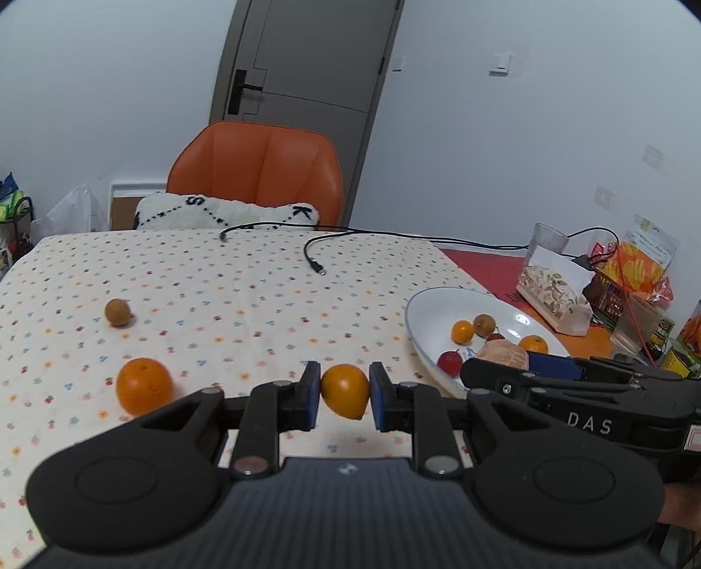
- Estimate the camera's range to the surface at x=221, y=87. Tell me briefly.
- 125.9 centimeters from the camera.
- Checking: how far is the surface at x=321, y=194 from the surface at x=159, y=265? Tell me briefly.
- I get 53.3 centimeters.
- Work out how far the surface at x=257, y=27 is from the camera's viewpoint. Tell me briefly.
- The surface at x=257, y=27 sits about 114.6 centimeters away.
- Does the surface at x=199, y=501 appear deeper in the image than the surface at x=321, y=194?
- no
